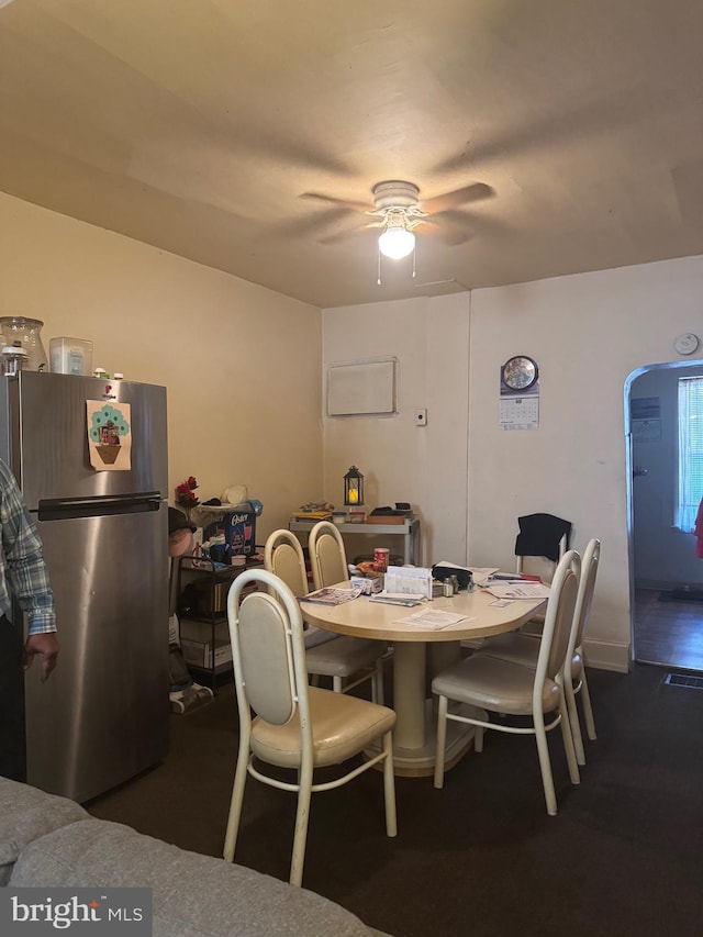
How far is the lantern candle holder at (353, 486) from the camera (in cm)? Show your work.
Opposite edges: (353, 465), (353, 507)
Actual size ≈ 30.8 cm
Apparent size = 507 − 465 = 42 px
Focal length ≈ 640 px
Depth = focal length × actual size ÷ apparent size = 640 × 30.8 ÷ 42 = 469.3 cm
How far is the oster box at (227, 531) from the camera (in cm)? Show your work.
Opposite edges: (203, 534), (255, 534)
Actual size ≈ 30.8 cm
Apparent size = 255 − 203 = 52 px
Depth = focal length × actual size ÷ apparent size = 640 × 30.8 ÷ 52 = 379.1 cm
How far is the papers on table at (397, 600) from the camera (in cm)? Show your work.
Opposite edges: (371, 594), (426, 602)
Actual size ≈ 22.9 cm
Apparent size = √((426 − 371)² + (602 − 594)²) = 56 px
Depth = focal length × actual size ÷ apparent size = 640 × 22.9 ÷ 56 = 261.7 cm
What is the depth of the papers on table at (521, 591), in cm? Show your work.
Opposite edges: (485, 591), (549, 591)
Actual size ≈ 28.8 cm
Apparent size = 549 − 485 = 64 px
Depth = focal length × actual size ÷ apparent size = 640 × 28.8 ÷ 64 = 288.0 cm
